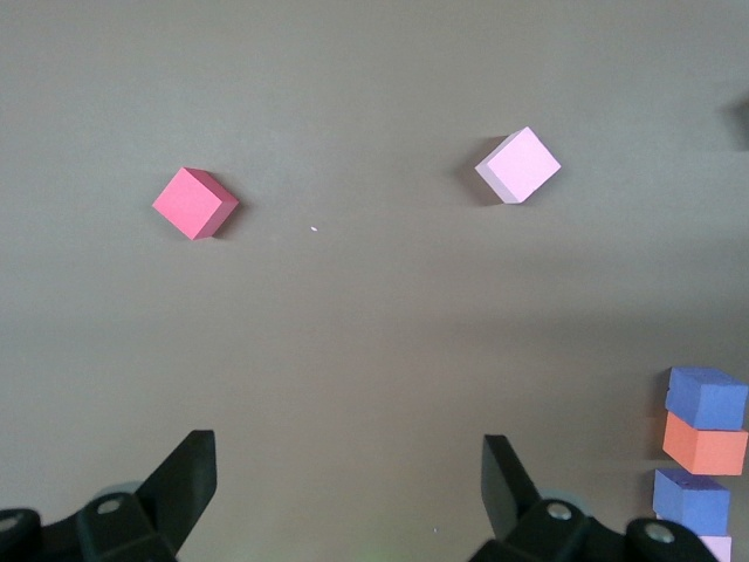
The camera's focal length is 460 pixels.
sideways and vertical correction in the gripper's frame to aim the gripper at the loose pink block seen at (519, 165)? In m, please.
0.166 metres right, 0.165 metres up
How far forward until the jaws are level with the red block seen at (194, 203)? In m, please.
0.369 metres
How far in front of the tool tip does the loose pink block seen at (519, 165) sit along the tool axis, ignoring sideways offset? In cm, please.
35.2 centimetres
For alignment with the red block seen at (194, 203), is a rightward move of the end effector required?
no
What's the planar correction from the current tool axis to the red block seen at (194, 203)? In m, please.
0.202 metres left, 0.126 metres up
